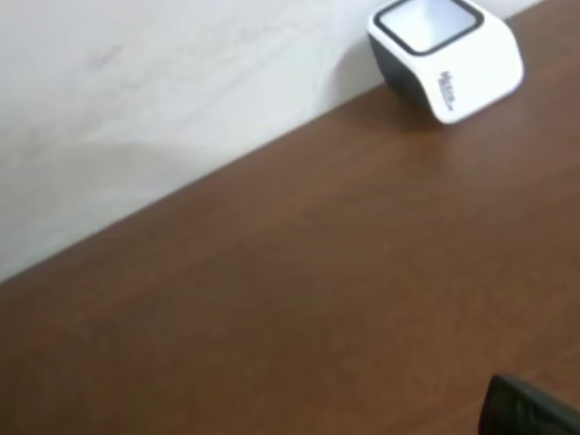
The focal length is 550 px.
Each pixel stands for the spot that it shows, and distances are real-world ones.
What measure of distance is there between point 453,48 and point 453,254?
20.1 cm

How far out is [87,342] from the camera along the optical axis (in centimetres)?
48.6

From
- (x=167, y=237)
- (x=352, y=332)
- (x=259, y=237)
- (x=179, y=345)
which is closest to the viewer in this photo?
(x=352, y=332)

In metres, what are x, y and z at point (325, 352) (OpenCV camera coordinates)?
(0.023, 0.092, 0.383)

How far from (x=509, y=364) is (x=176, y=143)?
41.7 centimetres

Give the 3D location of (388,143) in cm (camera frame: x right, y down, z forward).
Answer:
(9.2, -7.1, 55.0)

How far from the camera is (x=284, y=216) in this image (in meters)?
0.523

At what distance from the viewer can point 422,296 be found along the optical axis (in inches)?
15.44

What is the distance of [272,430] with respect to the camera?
34.9cm

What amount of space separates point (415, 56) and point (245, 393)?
33.1 centimetres

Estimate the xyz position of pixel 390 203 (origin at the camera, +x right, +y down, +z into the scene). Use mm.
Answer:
(82, -12, 481)

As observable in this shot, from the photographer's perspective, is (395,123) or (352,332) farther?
(395,123)

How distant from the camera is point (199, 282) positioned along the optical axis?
492 millimetres

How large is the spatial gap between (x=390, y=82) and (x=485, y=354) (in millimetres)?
351

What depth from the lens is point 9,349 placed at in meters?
0.525

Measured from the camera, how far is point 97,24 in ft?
1.751

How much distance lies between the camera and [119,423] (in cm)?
39.7

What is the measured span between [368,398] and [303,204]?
0.221 meters

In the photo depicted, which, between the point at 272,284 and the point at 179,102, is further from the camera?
the point at 179,102

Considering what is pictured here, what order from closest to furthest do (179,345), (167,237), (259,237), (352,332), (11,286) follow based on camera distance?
(352,332) → (179,345) → (259,237) → (167,237) → (11,286)

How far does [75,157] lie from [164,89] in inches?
4.98

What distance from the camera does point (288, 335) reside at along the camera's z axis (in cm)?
40.5

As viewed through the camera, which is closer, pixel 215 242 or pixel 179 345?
pixel 179 345
